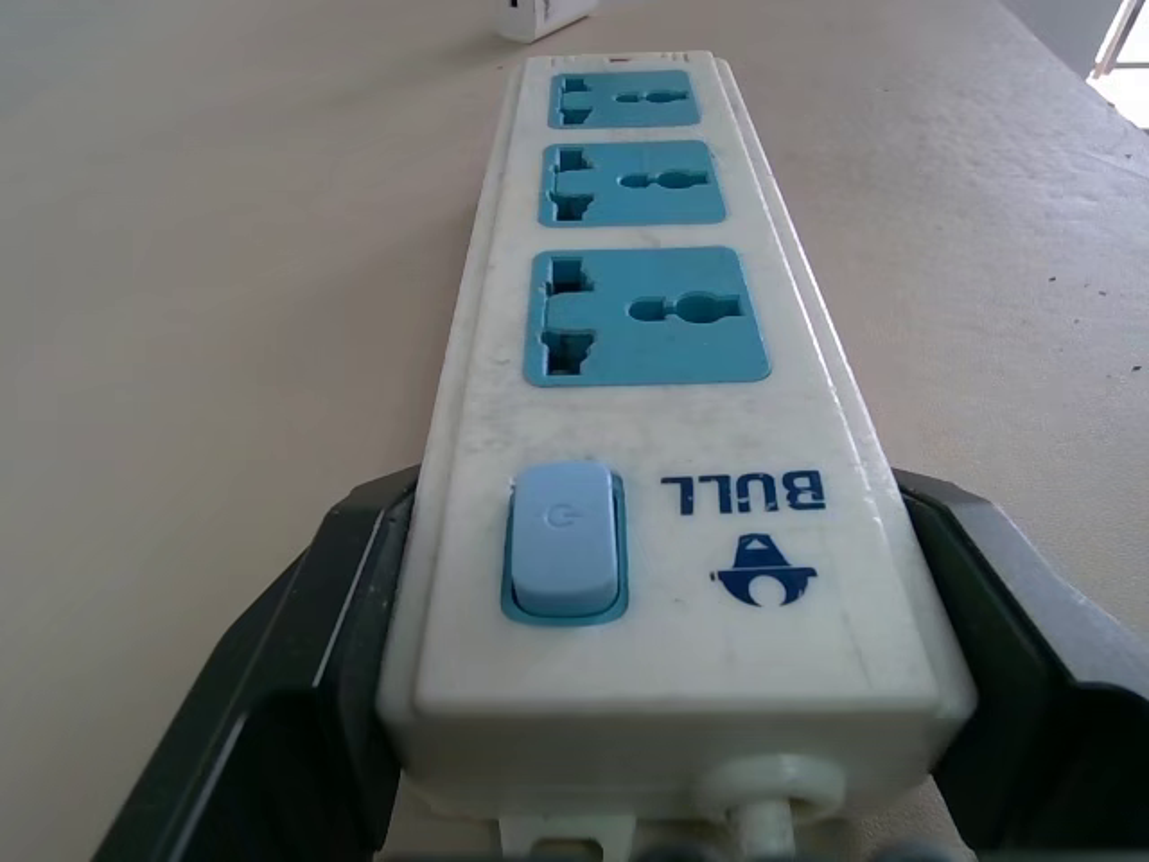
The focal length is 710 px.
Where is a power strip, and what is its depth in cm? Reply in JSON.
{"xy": [656, 360], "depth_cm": 9.3}
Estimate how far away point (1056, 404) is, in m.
0.135
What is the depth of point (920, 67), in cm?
26.4
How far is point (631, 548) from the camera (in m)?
0.074
